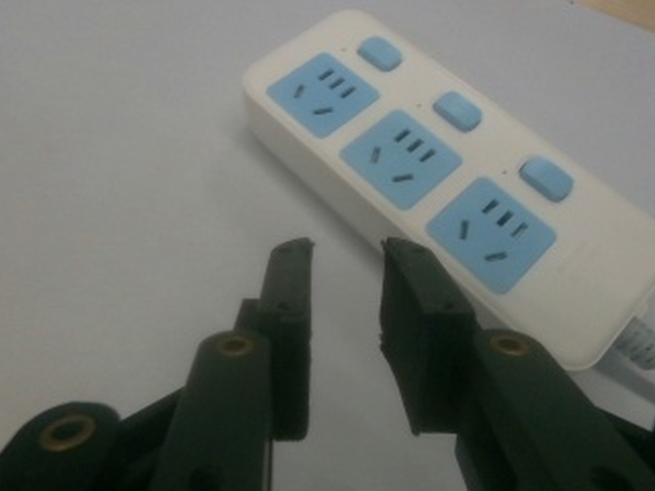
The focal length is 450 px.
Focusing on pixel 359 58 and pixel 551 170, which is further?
pixel 359 58

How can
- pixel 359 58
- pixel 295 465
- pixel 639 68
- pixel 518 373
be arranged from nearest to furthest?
pixel 518 373, pixel 295 465, pixel 359 58, pixel 639 68

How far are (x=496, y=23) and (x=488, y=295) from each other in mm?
173

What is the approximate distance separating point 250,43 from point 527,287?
0.177 m

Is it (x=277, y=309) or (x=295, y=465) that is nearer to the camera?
(x=277, y=309)

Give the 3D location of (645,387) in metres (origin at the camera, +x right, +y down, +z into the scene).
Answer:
(0.115, 0.052, 0.165)

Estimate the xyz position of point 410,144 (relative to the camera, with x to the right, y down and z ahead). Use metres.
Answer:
(0.031, -0.038, 0.168)

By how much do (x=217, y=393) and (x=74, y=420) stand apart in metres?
0.020

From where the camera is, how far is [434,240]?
0.500ft

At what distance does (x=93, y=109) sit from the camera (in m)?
0.205

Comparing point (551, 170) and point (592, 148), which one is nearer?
point (551, 170)

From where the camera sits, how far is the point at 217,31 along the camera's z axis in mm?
230

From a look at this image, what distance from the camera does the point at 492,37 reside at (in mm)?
239

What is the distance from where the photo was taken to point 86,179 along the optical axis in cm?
18.9

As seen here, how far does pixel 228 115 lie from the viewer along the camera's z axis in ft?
0.681

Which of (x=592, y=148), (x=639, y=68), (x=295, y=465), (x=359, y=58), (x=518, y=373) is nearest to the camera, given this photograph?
(x=518, y=373)

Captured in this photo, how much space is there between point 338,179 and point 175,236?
0.235 ft

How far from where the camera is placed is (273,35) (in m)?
0.231

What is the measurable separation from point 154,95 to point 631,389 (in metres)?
0.234

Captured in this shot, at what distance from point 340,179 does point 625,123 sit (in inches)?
6.00

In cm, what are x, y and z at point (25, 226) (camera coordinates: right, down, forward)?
(-12.5, -0.8, 17.8)

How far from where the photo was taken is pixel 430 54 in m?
0.231

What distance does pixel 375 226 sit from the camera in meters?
0.165
